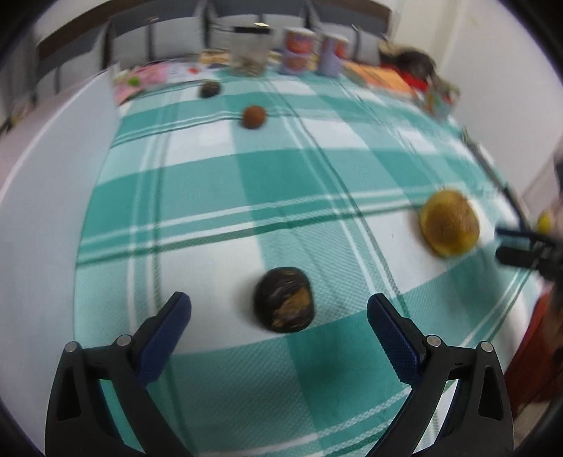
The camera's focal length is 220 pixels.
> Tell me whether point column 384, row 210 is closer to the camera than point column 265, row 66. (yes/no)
Yes.
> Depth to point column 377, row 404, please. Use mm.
101
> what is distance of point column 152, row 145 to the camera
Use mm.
218
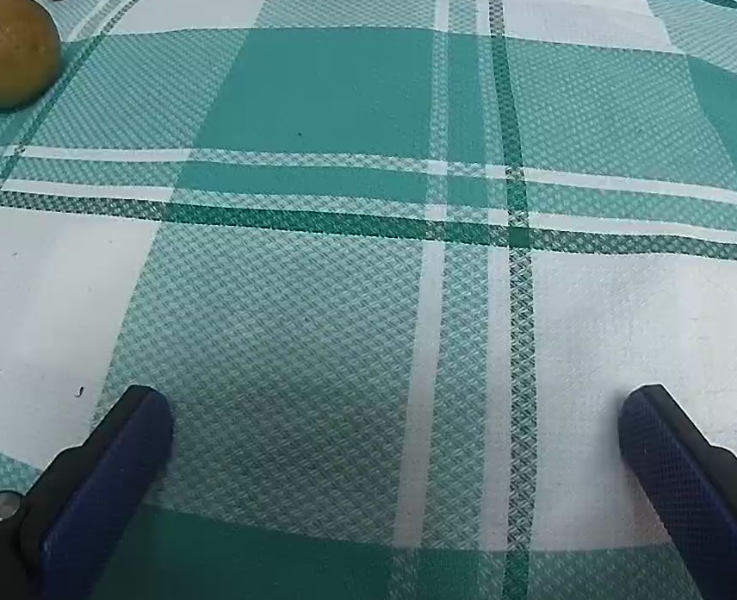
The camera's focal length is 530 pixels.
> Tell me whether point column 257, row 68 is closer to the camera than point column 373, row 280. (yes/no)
No.
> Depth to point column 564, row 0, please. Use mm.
199
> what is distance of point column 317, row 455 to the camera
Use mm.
110
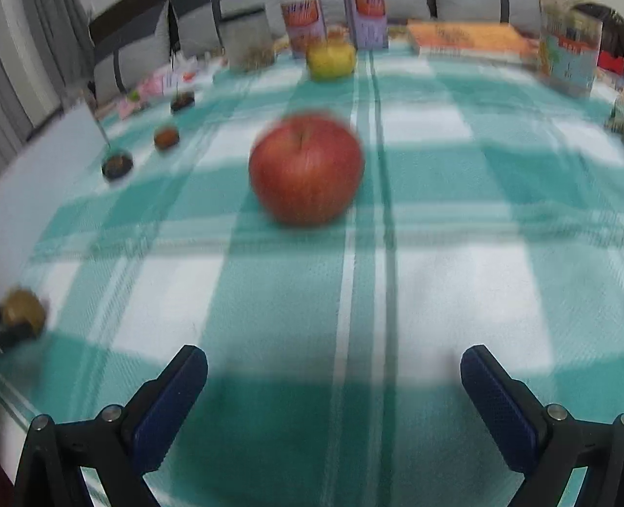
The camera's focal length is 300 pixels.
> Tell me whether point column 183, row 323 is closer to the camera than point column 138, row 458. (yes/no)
No.
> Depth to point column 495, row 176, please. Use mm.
179
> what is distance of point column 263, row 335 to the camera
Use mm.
147
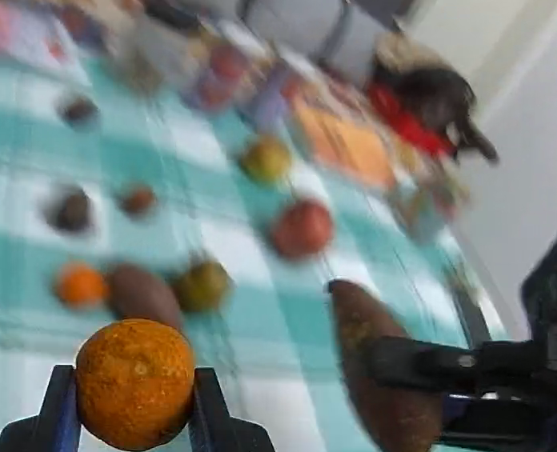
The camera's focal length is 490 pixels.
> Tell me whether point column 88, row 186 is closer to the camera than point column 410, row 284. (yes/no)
Yes.
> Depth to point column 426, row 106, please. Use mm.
1595
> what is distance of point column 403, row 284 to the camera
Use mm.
670
